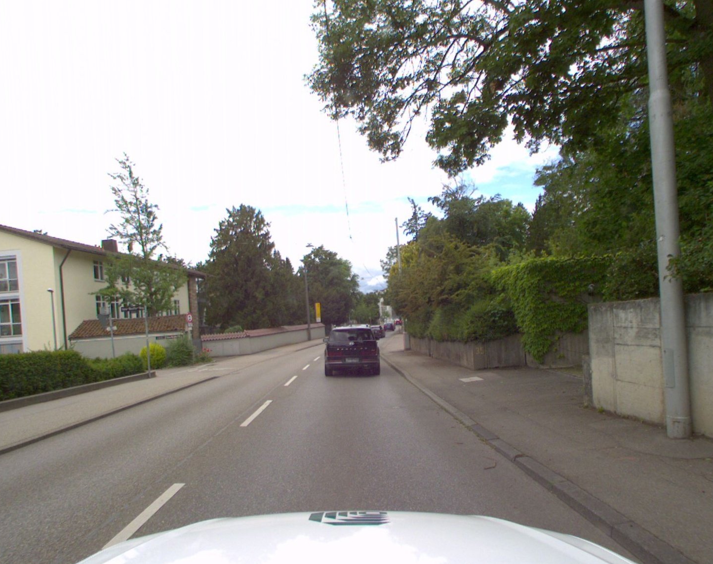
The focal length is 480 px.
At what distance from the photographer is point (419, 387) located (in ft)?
39.5

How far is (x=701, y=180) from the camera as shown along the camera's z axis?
6725 mm

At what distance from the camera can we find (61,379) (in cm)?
1440

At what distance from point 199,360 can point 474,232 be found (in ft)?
145

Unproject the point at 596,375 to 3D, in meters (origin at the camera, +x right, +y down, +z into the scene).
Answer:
(3.67, 1.43, 7.36)

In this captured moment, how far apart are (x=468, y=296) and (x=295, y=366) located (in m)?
8.68

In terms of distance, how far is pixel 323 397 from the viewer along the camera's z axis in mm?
10730

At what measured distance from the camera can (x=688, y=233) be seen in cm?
521

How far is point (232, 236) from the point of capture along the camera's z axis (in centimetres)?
4607

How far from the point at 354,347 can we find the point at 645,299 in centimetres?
976

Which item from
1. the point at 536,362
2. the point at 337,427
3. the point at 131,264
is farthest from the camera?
the point at 131,264

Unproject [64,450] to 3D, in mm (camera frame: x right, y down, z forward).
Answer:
(-4258, 2405, 6618)

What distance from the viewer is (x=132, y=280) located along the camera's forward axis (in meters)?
37.3

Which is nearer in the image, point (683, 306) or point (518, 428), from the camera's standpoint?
point (683, 306)

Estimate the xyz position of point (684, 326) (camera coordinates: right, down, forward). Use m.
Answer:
(3.64, 0.51, 5.44)

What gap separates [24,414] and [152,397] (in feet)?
10.1

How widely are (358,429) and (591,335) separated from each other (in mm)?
3872

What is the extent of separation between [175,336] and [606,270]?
2634 cm

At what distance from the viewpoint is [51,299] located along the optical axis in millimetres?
31399

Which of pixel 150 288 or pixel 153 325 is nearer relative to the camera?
pixel 153 325

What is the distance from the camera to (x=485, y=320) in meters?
14.6

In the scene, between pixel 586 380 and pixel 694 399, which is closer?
pixel 694 399

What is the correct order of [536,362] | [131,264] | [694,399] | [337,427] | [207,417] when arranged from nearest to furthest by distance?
[694,399] → [337,427] → [207,417] → [536,362] → [131,264]
